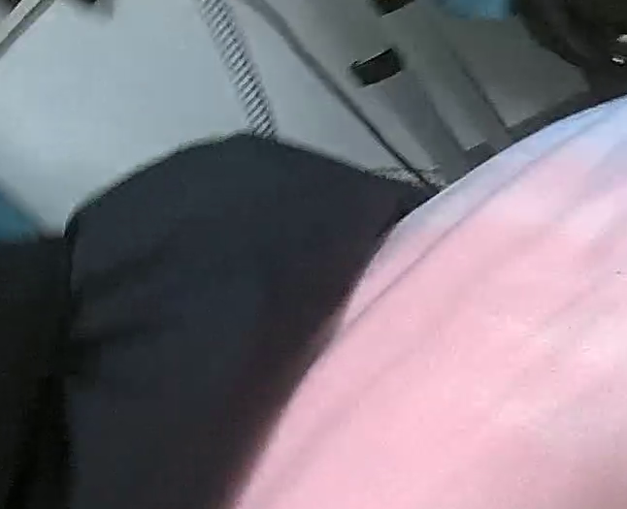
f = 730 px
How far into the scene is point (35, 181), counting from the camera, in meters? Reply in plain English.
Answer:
1.83 metres from the camera.
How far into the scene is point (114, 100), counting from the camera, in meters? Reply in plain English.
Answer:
1.68 metres from the camera.
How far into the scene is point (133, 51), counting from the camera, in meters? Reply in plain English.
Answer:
1.60 metres from the camera.
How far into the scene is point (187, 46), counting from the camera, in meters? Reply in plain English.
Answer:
1.59 metres from the camera.
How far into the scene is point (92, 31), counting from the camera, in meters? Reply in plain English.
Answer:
1.58 metres from the camera.
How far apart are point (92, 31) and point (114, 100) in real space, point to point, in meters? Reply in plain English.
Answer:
Roughly 0.18 metres.
